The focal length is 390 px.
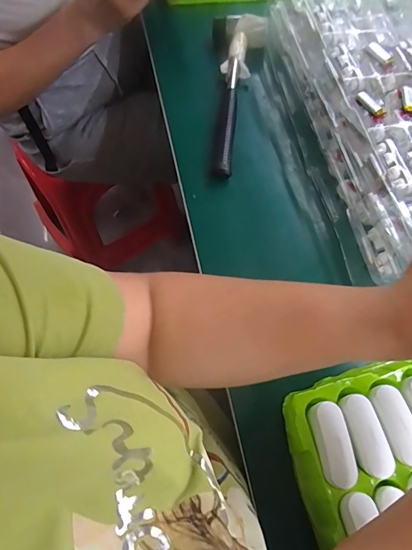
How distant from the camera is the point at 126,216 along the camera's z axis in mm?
1321

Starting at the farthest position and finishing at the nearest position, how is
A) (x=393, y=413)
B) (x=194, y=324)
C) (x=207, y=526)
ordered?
(x=393, y=413)
(x=194, y=324)
(x=207, y=526)

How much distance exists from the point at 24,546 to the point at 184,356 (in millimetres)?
146

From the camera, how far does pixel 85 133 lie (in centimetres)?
66.8

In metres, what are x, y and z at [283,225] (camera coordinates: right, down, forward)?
(0.092, -0.059, 0.456)

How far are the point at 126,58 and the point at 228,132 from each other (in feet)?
1.057

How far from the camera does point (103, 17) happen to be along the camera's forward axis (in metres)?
0.480

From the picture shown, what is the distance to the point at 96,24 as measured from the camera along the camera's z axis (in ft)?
1.607

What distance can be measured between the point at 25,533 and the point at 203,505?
9.7 centimetres

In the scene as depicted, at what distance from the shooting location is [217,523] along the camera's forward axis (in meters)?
0.211

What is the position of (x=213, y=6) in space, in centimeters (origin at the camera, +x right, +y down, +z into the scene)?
(1.3, -41.3, 59.6)

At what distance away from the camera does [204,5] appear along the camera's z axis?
59.2 cm

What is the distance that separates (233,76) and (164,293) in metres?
0.357

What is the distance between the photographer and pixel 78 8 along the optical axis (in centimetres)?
48.3

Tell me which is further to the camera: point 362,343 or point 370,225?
point 370,225

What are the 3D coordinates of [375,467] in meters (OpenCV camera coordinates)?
(0.137, 0.155, 0.310)

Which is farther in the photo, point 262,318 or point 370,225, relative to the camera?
point 370,225

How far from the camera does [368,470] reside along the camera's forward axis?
1.019 ft

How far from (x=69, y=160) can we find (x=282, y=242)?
0.447 meters

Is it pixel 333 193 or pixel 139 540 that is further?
pixel 333 193

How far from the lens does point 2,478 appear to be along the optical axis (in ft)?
0.517

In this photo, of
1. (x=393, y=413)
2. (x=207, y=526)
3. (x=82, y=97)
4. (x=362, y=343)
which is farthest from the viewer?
(x=82, y=97)

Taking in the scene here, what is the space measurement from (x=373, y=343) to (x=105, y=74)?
60.2 centimetres
